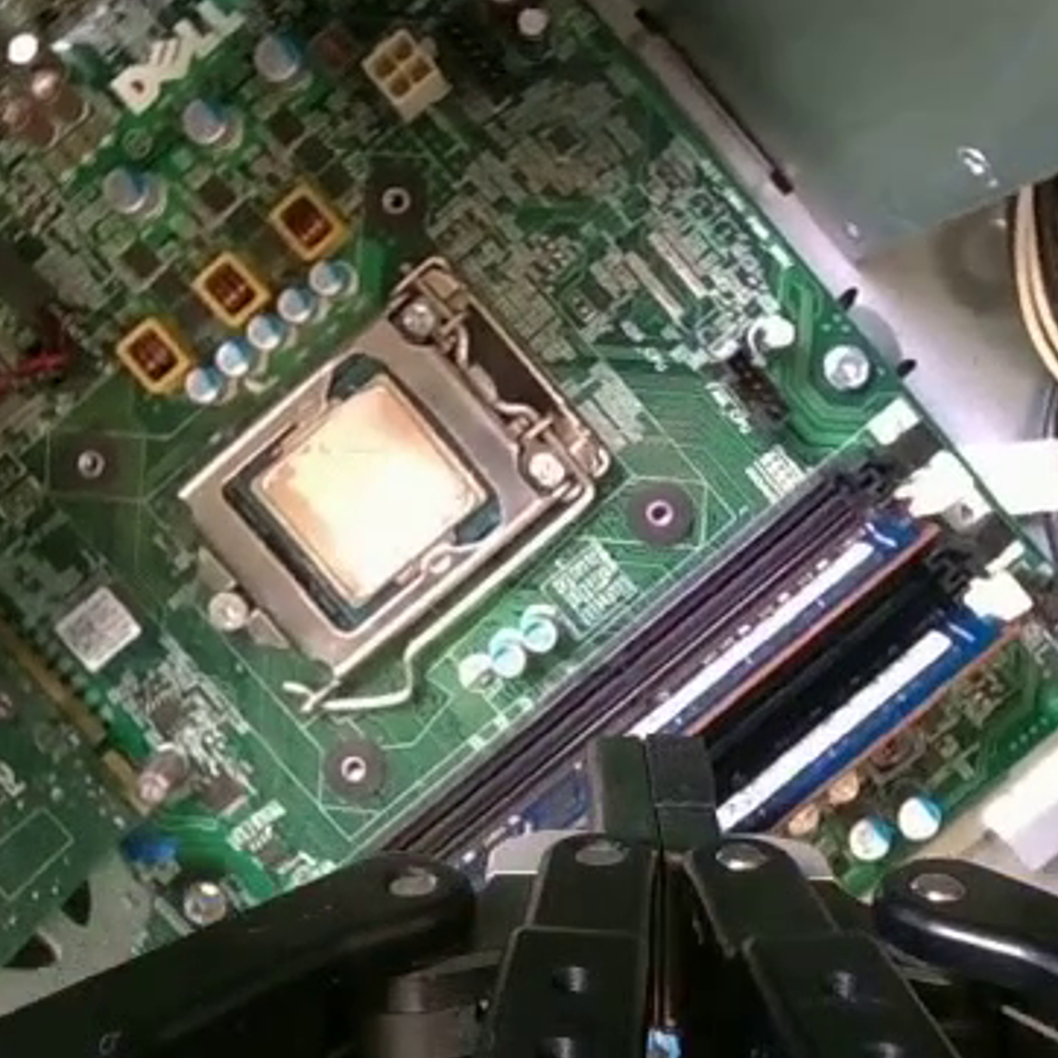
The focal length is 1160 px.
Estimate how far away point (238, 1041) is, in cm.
9.3
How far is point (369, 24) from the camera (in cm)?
20.9
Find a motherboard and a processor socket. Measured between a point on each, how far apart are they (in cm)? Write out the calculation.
Motherboard: pixel (322, 422), depth ≈ 20.9 cm
Processor socket: pixel (425, 460), depth ≈ 20.9 cm
Offset in the image plane ≈ 2.0 cm
Depth offset = 20.9 - 20.9 = 0.0 cm
Distance = √(offset in the image plane² + depth offset²) = √(2.0² + 0.0²) = 2.0 cm
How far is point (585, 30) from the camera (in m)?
0.21
